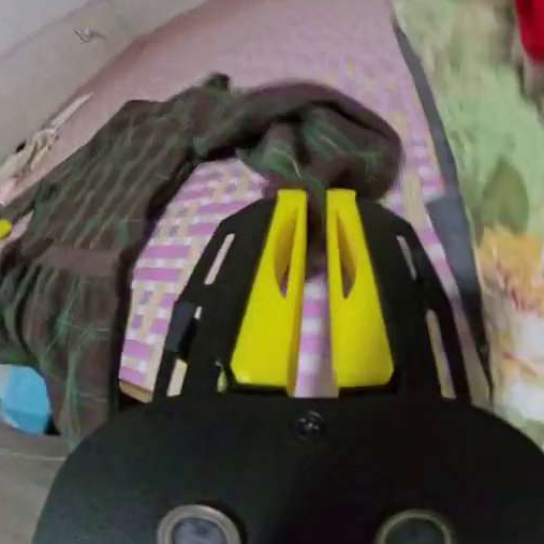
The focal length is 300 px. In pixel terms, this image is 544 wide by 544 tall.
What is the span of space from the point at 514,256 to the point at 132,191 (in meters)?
0.446

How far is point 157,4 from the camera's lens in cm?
147.8

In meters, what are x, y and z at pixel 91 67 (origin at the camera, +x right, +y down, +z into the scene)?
(-1.281, -1.248, 1.530)

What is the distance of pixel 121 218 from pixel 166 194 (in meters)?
0.071

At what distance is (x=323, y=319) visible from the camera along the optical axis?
21.7 cm

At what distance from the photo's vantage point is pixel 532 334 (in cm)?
12.8

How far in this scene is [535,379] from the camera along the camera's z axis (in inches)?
4.75

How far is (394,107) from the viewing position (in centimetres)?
29.1

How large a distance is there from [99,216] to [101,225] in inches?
1.29

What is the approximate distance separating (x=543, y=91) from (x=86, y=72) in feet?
7.521

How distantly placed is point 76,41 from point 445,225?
230.9 centimetres

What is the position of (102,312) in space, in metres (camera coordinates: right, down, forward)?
(-0.182, 0.051, 0.308)

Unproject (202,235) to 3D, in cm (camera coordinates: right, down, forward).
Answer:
(-7.4, -3.6, 31.5)

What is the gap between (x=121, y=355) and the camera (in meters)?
0.287

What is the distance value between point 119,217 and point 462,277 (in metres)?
0.400

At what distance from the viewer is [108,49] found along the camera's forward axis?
1594 mm

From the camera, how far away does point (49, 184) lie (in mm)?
617

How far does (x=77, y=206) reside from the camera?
18.72 inches
